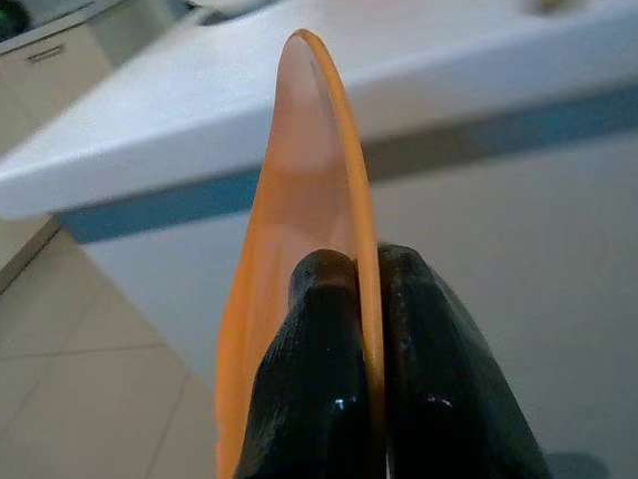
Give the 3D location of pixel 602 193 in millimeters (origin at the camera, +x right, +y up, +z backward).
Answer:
(161, 26, -250)

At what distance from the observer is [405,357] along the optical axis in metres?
0.061

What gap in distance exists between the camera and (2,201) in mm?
326

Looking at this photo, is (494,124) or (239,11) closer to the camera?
(494,124)

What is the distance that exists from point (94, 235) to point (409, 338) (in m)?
0.345

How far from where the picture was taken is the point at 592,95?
0.203 meters

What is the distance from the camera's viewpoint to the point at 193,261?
0.352 metres

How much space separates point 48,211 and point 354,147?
30.9 cm

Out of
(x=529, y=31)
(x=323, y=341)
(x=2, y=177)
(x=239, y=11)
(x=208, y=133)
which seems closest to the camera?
(x=323, y=341)

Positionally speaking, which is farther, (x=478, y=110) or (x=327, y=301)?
(x=478, y=110)

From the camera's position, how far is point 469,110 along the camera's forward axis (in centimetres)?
22.5

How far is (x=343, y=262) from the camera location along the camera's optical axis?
0.272 ft

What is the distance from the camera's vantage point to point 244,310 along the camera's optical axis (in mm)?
241

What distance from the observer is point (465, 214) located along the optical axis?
0.903 ft

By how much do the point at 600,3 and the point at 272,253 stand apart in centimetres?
18.2

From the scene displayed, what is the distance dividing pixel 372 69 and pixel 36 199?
251 millimetres

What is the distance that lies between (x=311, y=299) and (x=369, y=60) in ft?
0.644

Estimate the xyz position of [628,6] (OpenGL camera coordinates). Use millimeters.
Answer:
(128, 97, -182)

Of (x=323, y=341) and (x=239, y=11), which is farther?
(x=239, y=11)

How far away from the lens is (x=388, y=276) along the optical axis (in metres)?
0.076

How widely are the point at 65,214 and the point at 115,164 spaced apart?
8.1 cm

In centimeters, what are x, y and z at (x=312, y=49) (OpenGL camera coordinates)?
(-0.2, 4.9, -11.6)

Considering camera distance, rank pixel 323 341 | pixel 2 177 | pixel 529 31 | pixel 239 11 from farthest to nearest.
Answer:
pixel 239 11
pixel 2 177
pixel 529 31
pixel 323 341
